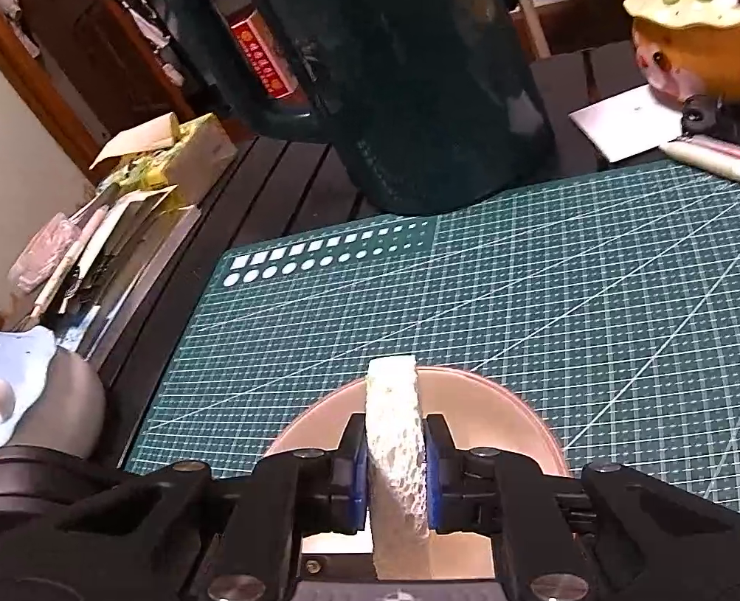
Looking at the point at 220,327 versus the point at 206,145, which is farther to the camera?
the point at 206,145

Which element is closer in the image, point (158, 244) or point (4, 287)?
point (158, 244)

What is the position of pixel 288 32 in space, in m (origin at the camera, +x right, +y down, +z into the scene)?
(-0.049, -0.157, 0.293)

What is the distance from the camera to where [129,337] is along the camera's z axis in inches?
16.61

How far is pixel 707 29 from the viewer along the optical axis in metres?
0.242

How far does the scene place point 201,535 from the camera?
7.6 cm

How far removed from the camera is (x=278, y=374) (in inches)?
12.25

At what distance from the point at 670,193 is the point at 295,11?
0.232 m

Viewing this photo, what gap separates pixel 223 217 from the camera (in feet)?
1.574

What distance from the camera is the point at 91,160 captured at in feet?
5.611

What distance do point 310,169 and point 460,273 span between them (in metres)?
0.222

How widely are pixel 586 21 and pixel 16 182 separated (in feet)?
5.754

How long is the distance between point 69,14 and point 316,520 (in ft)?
8.712

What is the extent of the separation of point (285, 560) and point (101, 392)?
1.130ft

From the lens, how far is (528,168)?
1.087 ft

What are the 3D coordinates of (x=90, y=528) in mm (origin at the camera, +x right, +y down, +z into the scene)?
(-41, 33, 68)

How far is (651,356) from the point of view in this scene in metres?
0.211

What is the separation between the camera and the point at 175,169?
19.46 inches

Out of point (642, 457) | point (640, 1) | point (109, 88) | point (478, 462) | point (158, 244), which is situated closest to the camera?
point (478, 462)

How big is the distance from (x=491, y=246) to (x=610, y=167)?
0.300 feet

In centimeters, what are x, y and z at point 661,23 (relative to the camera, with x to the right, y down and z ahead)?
(16.9, -16.3, 25.9)

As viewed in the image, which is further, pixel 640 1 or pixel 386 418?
pixel 640 1

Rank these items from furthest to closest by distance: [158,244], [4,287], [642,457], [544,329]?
[4,287] → [158,244] → [544,329] → [642,457]
